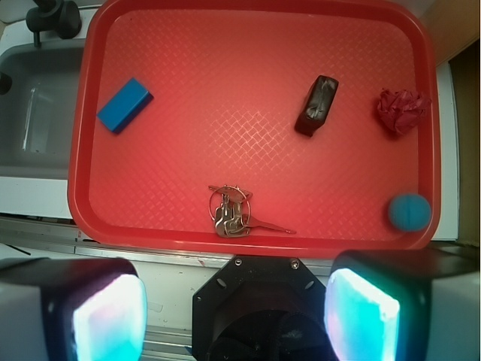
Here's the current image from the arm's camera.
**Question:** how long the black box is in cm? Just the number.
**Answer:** 6.2

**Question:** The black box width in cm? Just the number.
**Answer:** 2.3

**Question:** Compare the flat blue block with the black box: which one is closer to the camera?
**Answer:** black box

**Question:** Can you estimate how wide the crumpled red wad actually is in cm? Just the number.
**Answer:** 4.8

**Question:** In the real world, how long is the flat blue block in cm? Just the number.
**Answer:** 6.3

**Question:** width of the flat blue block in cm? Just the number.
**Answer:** 3.4

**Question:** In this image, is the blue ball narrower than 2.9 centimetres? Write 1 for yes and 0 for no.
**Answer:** 0

